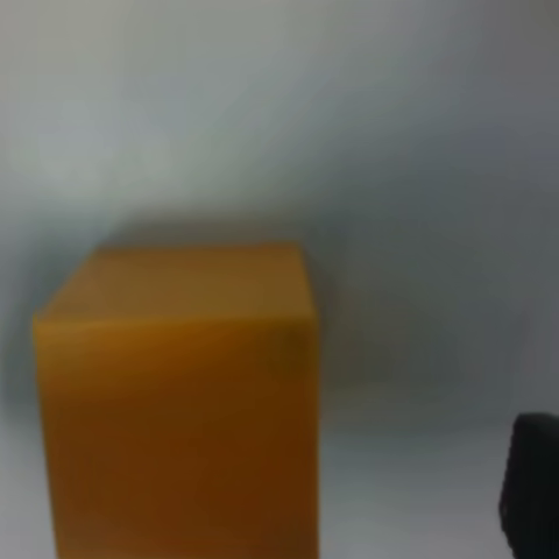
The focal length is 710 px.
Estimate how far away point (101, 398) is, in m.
0.097
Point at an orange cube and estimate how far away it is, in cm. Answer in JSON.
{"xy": [181, 397], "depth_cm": 9.6}
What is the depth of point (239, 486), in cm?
9.9
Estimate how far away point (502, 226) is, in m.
0.118
